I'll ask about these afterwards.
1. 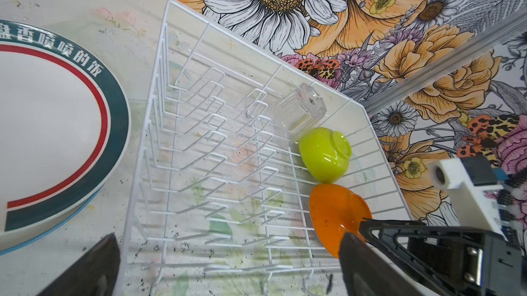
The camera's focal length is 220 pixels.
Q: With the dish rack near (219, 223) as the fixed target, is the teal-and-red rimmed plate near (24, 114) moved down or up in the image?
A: down
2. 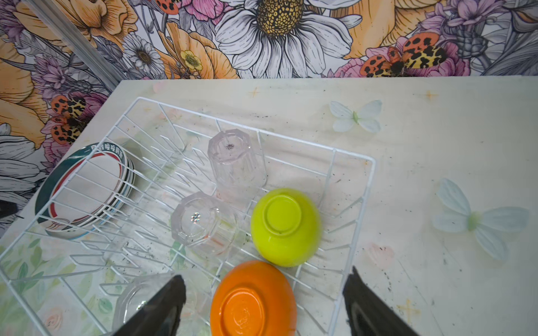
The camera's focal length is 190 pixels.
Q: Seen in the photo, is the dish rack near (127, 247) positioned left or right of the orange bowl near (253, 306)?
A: left
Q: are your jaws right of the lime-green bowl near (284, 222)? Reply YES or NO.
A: NO
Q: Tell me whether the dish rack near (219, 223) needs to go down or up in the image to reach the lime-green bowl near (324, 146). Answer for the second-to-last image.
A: up
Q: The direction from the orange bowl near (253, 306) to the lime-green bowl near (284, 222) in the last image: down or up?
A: up
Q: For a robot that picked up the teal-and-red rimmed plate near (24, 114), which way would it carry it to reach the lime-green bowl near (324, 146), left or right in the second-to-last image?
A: right
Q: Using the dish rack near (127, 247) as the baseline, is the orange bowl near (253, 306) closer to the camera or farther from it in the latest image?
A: closer
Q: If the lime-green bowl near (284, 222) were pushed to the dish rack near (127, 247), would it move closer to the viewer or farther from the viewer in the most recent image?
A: farther
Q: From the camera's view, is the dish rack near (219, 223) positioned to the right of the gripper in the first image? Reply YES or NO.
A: NO
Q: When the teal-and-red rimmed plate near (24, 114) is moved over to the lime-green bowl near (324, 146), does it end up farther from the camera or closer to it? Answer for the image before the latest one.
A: farther
